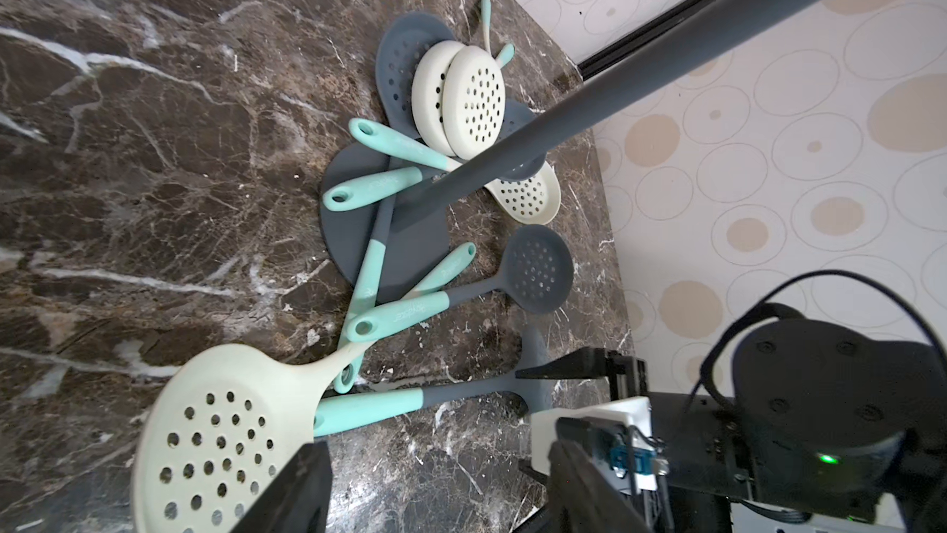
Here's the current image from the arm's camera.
Prompt: Report the distance the teal handle @ (400,314) lies ahead of the fingertips along the gripper's heading. I need it in metres.
Response: I'd say 0.154 m.

Prompt: For the teal handle @ (400,314), what's the left/right correction for the gripper? I need it in metres.
Response: 0.027 m to the left, roughly.

